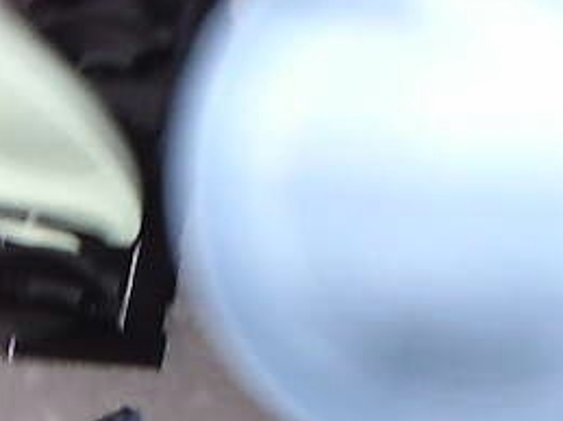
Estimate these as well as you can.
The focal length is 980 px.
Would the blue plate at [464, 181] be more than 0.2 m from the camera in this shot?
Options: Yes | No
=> Yes
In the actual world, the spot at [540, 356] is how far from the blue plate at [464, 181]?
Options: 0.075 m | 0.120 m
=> 0.075 m
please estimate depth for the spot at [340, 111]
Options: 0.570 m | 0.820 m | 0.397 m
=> 0.397 m
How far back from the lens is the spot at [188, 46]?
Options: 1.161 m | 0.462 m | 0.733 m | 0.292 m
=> 0.462 m
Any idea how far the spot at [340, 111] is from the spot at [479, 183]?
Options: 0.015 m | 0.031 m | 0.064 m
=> 0.064 m
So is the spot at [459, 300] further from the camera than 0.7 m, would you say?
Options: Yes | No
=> No
